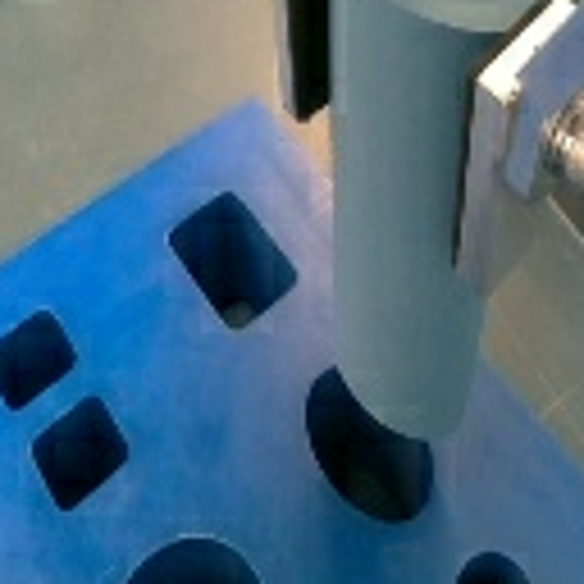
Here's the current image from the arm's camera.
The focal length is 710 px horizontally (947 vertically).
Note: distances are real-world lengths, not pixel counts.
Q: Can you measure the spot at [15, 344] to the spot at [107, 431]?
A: 3.9 cm.
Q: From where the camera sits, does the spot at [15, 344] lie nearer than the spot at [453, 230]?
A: No.
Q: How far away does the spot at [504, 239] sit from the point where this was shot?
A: 12.4 cm.
